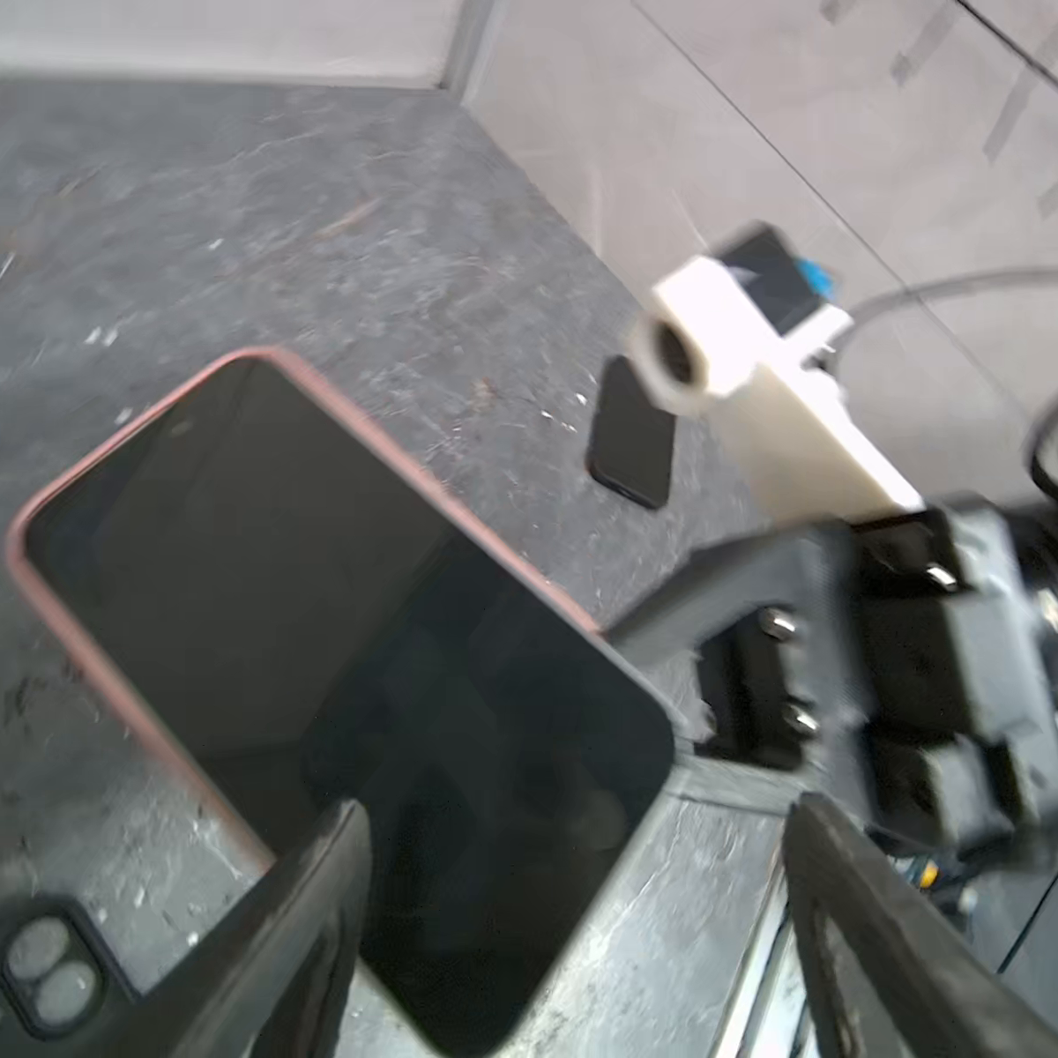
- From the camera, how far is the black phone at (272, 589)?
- 13 centimeters
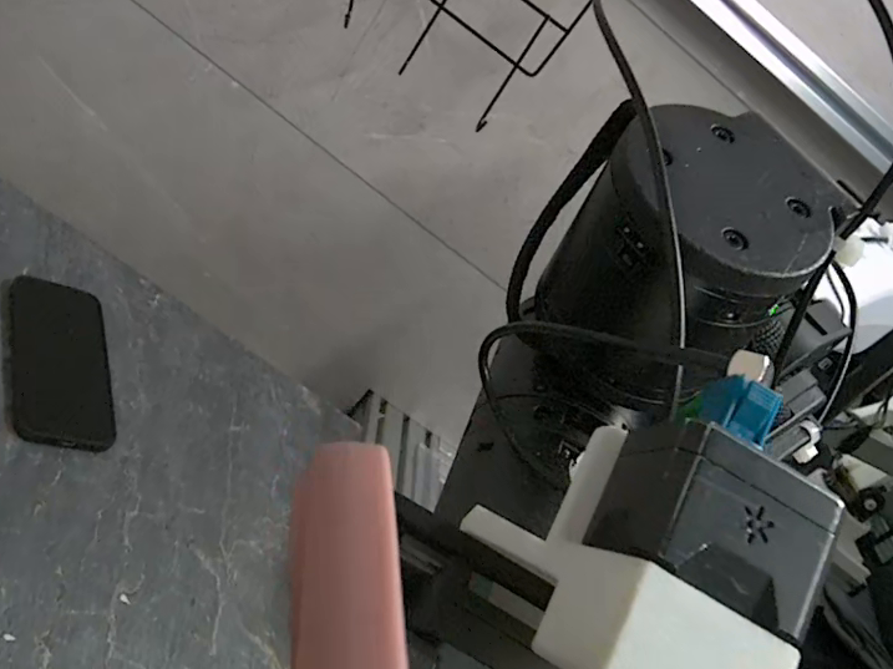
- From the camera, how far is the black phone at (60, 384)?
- 63 centimeters
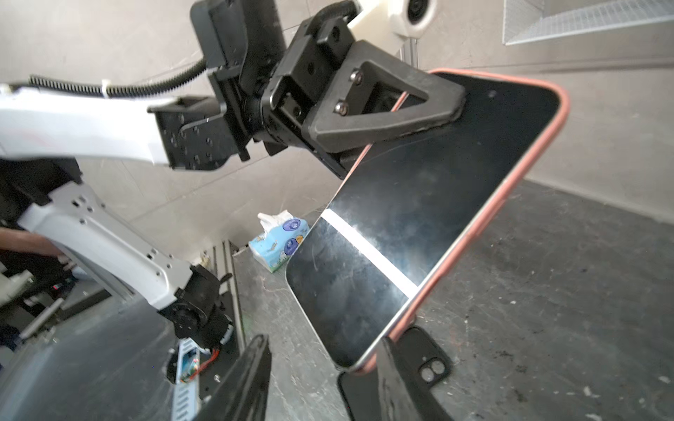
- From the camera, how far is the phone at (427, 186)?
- 11 centimeters
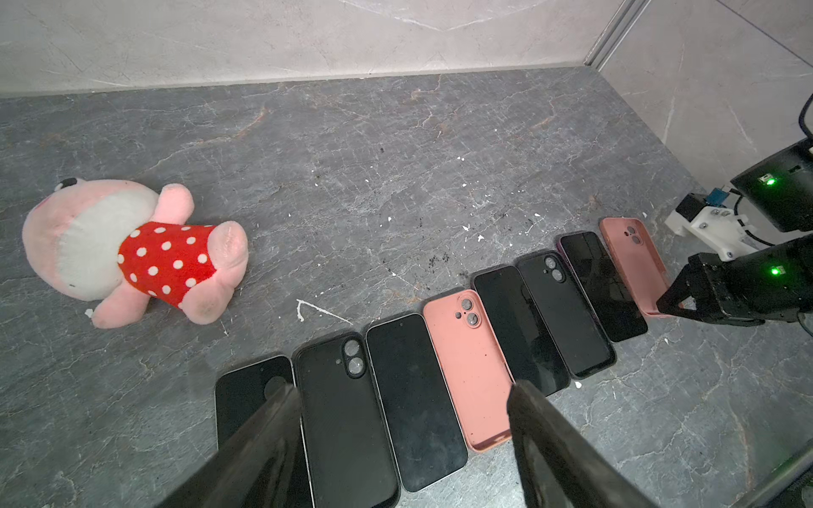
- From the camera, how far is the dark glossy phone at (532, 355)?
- 34 centimeters
